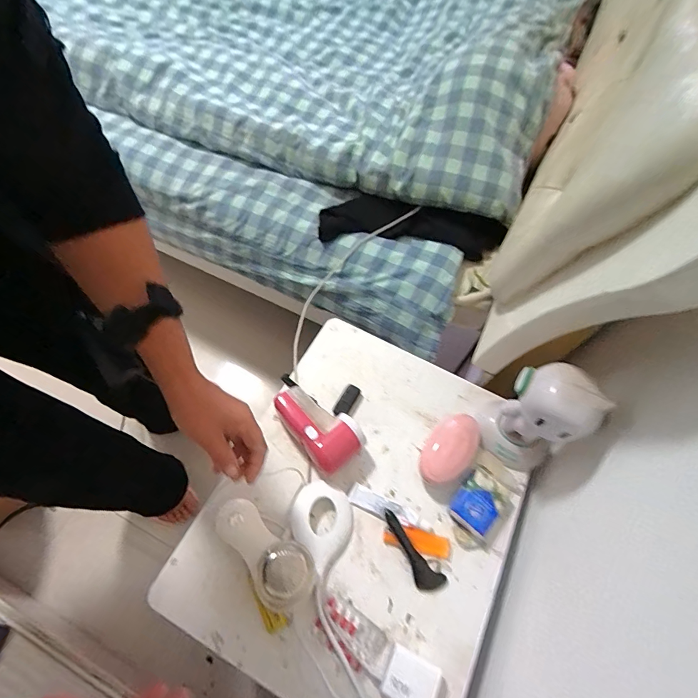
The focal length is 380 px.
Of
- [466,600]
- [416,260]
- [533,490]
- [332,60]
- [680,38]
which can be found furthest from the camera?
[332,60]

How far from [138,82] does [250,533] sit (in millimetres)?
961

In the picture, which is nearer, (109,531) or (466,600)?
(466,600)

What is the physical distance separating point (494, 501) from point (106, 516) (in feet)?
2.92

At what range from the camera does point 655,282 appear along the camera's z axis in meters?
0.29

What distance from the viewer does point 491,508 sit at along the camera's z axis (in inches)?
19.75

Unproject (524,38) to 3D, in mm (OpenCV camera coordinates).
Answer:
(348, -615, 756)

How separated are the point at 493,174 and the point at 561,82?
291mm

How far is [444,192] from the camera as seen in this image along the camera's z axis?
0.71 m

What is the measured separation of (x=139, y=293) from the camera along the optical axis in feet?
1.18

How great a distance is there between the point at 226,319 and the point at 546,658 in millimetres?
988

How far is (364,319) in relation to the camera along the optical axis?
0.74 m

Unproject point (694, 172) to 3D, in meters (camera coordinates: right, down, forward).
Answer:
(0.265, -0.135, 0.292)

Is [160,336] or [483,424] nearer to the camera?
[160,336]

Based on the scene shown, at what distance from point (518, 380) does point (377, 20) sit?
1.14m

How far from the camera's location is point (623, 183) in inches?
13.89

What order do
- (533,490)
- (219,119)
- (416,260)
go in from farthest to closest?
(219,119)
(416,260)
(533,490)

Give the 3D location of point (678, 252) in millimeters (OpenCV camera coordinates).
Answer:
(244, -72, 282)

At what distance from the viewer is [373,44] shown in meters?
1.02

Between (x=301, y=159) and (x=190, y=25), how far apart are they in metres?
0.61

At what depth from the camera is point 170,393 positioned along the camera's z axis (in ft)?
1.20

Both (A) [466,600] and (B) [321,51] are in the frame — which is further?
(B) [321,51]

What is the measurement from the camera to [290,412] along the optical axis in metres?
0.53
